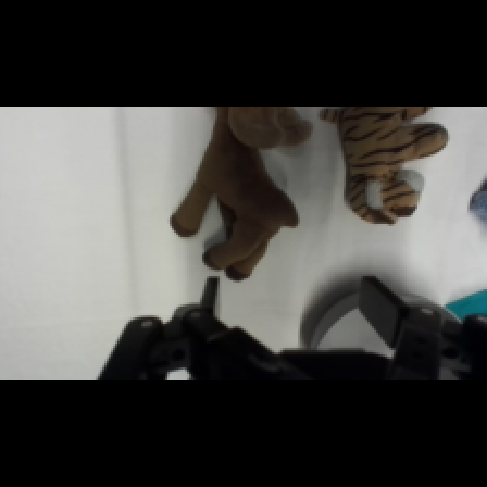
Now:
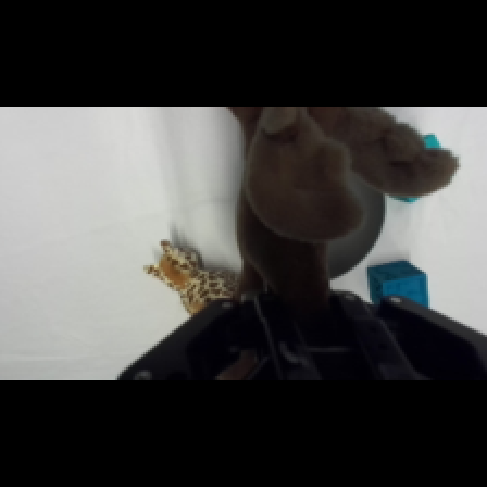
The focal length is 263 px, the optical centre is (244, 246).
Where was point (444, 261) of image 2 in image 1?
out of view
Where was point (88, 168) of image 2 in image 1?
[141, 254]
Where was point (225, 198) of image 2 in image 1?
[289, 311]
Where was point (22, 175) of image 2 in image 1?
[58, 246]
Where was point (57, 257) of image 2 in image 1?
[79, 339]
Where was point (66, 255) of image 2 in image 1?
[90, 338]
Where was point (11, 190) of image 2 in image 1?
[40, 260]
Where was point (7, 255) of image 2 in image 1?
[16, 327]
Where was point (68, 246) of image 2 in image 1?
[95, 329]
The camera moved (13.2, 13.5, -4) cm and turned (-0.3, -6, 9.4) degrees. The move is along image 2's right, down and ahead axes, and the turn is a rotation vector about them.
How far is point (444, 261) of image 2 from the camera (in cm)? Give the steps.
In image 1: out of view, so can't triangulate
Estimated depth ≈ 37.7 cm
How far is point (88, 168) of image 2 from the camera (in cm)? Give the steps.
In image 1: (141, 254)
Lens distortion: small
Without the rotation = (141, 254) rotated by (0.3, 6, -9.4) degrees = (174, 266)
Disparity in y = 266 − 168 = 98 px
Pixels from centre = 266 − 246 = 20 px
Depth = (focal length × move down − pixels from centre × move ahead) / disparity = (263 × 13.5 − 20 × (-4)) / 98 = (3550.5 − (-80)) / 98 = 3630.5 / 98 = 37.0 cm
